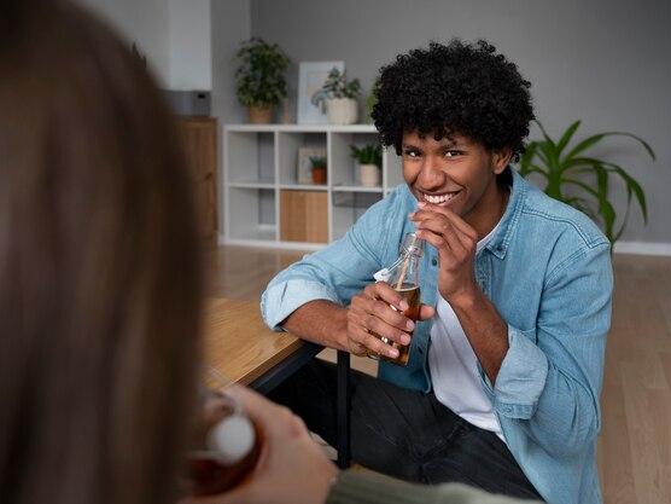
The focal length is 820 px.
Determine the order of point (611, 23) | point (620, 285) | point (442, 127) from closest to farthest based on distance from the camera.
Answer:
point (442, 127) → point (620, 285) → point (611, 23)

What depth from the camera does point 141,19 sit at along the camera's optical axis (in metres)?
5.65

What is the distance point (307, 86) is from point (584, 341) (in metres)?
5.08

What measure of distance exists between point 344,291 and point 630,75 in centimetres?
451

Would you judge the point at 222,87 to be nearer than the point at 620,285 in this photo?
No

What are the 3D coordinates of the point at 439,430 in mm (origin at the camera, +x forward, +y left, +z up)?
(1565, -200, -343)

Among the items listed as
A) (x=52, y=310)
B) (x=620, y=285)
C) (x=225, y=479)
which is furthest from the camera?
(x=620, y=285)

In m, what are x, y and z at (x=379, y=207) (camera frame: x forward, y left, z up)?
(1.69, -0.09, 0.09)

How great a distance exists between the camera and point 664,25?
212 inches

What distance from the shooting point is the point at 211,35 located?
5780 millimetres

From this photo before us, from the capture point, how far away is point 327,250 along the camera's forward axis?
5.44ft

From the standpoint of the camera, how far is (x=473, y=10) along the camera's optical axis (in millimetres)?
5771

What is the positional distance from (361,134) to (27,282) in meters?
5.83

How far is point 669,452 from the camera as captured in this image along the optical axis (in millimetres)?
2384

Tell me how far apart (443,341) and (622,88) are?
447 cm

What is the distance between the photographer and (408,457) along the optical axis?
1.56 metres

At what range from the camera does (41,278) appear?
326 mm

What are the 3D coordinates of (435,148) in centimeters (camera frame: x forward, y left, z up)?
(156, -19, 20)

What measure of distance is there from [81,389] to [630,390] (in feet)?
9.44

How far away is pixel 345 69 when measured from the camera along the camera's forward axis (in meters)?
6.07

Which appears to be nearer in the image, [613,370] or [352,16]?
[613,370]

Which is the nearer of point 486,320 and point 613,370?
point 486,320

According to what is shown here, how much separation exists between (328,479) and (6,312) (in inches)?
15.0
